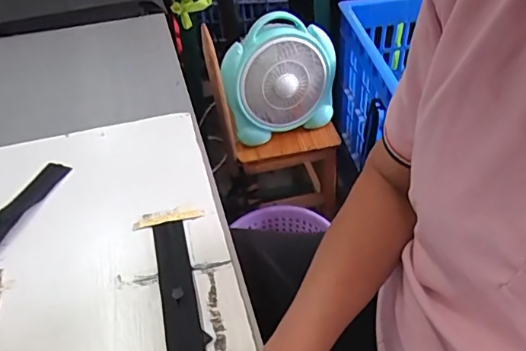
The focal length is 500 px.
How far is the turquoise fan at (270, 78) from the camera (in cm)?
102.7
